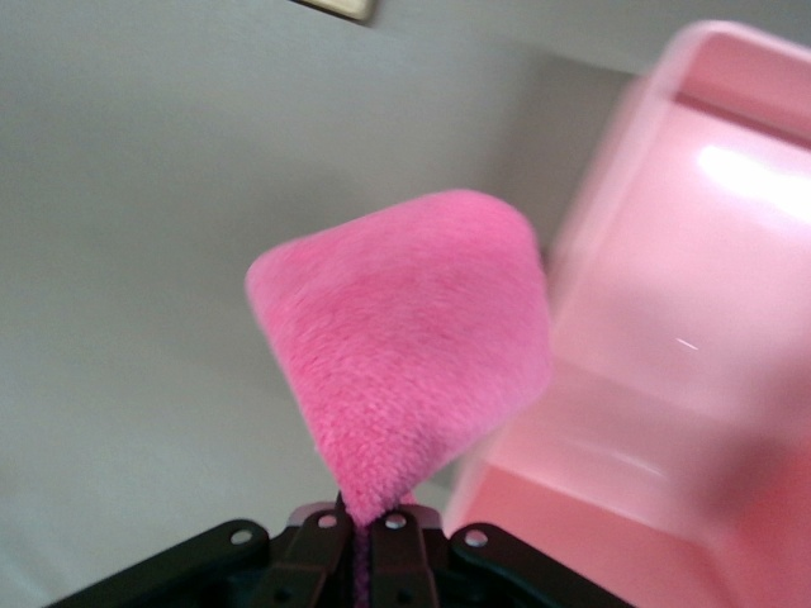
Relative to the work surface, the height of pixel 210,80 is 0.0 centimeters.
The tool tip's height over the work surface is 21.1 centimeters.
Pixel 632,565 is 5.2 centimeters above the work surface.
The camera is 34.3 centimeters above the work surface.
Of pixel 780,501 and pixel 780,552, pixel 780,552 is higher.
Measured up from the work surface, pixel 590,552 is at 5.5 centimeters.
